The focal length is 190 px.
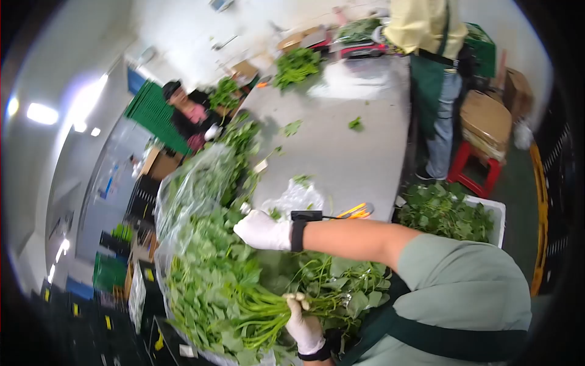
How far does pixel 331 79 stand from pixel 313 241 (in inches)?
37.94

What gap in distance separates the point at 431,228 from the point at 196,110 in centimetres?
178.8

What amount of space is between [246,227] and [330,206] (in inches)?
12.25

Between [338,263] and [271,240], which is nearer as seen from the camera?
[271,240]

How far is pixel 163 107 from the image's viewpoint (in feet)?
6.30

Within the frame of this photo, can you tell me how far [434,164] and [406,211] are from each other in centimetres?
49.9

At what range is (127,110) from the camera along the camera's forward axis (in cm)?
149.2

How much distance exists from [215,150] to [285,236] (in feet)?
2.52

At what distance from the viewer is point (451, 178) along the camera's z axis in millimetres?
1009

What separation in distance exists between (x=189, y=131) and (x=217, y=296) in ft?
4.17

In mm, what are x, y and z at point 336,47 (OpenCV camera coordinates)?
(289, -816, 925)

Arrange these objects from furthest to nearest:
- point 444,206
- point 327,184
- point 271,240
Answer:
point 444,206 > point 327,184 > point 271,240

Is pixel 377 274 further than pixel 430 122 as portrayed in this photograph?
No

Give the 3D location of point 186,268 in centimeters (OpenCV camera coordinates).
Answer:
(-37.2, 32.2, 54.6)

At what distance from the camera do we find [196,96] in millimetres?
1378

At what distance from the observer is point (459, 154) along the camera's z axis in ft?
3.02

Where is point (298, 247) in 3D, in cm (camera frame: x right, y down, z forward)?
(1.8, 12.9, 33.8)

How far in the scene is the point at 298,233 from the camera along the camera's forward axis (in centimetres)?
33.9

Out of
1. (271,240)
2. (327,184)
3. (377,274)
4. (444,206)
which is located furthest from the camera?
(444,206)

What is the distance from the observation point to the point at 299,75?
1084 mm

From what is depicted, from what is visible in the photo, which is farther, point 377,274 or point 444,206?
point 444,206

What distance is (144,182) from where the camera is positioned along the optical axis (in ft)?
6.02

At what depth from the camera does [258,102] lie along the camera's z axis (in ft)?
4.33
